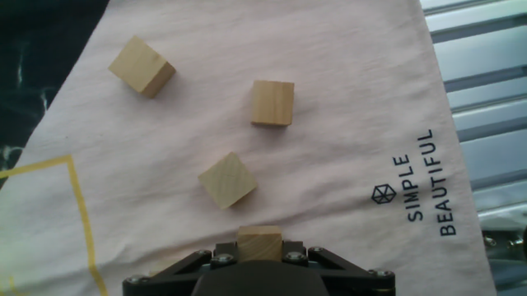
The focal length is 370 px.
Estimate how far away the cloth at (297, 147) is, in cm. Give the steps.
Real span ≈ 33.1 cm
Edges: (26, 147), (459, 147)
Span in pixels = 459 − 26 = 433 px
Distance = focal length × real span / span in pixels = 370 × 33.1 / 433 = 28.3 cm
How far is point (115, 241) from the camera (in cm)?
28.6
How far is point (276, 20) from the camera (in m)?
0.289
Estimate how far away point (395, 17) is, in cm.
28.6
